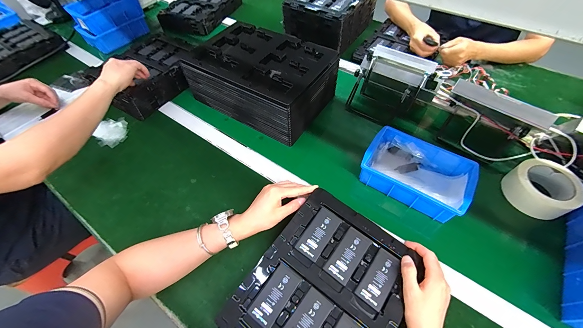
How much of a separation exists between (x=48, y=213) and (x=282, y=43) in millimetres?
738

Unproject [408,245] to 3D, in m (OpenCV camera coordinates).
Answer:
(0.198, 0.138, 0.423)

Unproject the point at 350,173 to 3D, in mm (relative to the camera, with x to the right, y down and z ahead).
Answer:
(139, 23, 591)

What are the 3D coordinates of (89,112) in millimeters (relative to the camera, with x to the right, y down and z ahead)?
(-413, -106, 510)

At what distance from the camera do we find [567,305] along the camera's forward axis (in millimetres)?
390

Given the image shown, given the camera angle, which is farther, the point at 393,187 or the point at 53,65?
the point at 53,65

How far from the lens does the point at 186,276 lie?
0.436 m

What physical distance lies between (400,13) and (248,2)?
2.073 feet

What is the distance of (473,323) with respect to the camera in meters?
0.392

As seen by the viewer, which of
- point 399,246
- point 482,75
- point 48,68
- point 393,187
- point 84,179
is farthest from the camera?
point 48,68

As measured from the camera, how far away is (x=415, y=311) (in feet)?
1.163

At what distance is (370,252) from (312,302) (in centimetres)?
12.5

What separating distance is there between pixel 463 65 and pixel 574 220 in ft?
1.532

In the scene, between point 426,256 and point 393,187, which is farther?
point 393,187

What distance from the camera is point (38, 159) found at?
1.461ft

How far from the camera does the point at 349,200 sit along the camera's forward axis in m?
0.590

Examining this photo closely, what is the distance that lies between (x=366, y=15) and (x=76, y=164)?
0.972 metres

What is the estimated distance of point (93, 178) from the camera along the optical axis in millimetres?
570

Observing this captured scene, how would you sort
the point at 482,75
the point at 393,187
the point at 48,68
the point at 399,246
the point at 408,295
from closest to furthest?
the point at 408,295 → the point at 399,246 → the point at 393,187 → the point at 482,75 → the point at 48,68

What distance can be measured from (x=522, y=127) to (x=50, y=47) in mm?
1391

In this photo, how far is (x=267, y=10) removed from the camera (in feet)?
3.428

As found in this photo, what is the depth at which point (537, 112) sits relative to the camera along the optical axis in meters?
0.489

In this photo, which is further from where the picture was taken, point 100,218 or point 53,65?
point 53,65
